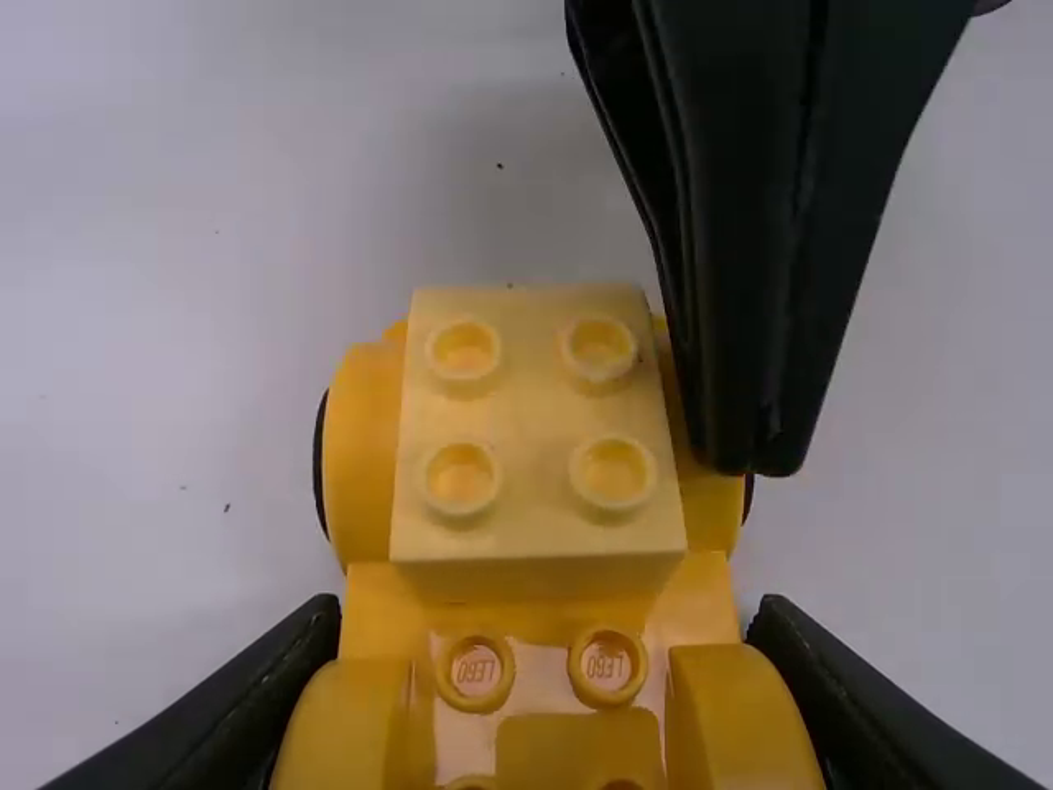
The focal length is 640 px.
Query: How wide does the hand have to open to take the small yellow studded block at <535, 468>?
A) 3.1 centimeters
B) 1.6 centimeters
Result: A)
